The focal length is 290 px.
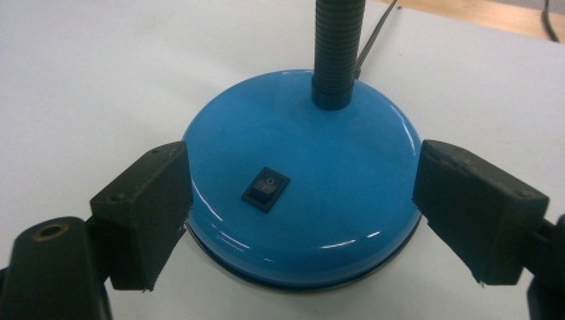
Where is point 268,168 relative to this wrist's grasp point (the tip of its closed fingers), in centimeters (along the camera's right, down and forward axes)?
(-1.6, -0.2, 3.6)

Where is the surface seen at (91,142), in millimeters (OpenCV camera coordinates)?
(-129, -12, 194)

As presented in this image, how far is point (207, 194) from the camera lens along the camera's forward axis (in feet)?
0.467

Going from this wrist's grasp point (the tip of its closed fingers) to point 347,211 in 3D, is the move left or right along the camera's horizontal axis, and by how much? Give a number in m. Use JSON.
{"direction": "right", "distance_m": 0.022}

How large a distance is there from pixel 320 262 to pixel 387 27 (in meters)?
0.238

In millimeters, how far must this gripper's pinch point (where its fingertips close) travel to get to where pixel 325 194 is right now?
32

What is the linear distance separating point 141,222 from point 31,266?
21 millimetres

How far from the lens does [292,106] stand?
17.5cm

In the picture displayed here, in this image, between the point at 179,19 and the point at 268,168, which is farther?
the point at 179,19

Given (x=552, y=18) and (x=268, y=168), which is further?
(x=552, y=18)

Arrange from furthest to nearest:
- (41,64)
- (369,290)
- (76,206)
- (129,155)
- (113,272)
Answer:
1. (41,64)
2. (129,155)
3. (76,206)
4. (369,290)
5. (113,272)

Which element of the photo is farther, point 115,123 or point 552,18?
point 552,18

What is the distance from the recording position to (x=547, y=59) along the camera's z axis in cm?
23.7

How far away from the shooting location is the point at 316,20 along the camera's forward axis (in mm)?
137

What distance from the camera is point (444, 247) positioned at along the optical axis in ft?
0.481

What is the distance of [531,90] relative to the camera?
0.707 ft

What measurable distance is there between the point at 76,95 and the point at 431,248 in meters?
0.265

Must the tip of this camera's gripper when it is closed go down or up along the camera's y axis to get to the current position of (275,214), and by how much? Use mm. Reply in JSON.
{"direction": "down", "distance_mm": 19}

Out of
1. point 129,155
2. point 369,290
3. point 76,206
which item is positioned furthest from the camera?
point 129,155

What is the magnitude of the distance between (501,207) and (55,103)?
27.6cm

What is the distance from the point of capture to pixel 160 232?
7.7cm

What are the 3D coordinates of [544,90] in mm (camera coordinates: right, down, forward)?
(196, -52, 215)

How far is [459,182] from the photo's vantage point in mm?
80

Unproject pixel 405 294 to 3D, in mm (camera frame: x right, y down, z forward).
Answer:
(58, 63, 134)

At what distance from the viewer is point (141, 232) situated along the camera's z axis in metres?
0.069

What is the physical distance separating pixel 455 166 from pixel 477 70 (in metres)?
0.199

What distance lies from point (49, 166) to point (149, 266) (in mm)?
161
